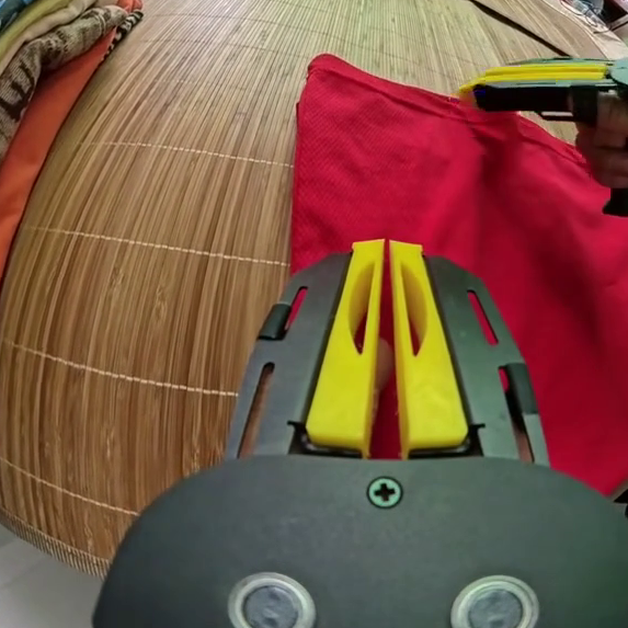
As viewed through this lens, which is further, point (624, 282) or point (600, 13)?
point (600, 13)

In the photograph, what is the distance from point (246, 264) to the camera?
23.2 centimetres

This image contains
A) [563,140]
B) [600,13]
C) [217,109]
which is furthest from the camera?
[600,13]

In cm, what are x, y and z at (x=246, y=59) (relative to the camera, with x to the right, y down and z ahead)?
(-9.7, -28.6, 28.1)

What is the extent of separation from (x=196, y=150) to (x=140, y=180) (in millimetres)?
56

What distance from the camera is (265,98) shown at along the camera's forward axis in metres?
0.272

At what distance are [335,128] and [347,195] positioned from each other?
0.072 meters

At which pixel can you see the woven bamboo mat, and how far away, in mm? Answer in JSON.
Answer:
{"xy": [183, 134], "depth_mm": 248}

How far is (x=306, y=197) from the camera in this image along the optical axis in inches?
9.10

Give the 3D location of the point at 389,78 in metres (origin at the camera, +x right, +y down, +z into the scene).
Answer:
(0.086, -0.302, 0.313)

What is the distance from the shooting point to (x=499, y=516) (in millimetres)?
46

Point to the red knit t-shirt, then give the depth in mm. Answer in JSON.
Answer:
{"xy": [500, 243], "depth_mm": 259}

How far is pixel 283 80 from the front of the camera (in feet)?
0.926

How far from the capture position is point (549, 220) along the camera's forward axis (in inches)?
11.13

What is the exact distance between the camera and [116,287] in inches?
8.37

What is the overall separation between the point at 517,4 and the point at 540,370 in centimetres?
126.4

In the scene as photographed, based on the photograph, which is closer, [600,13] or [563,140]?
[563,140]

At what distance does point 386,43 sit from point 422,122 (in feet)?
0.675

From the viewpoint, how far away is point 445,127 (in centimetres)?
27.7
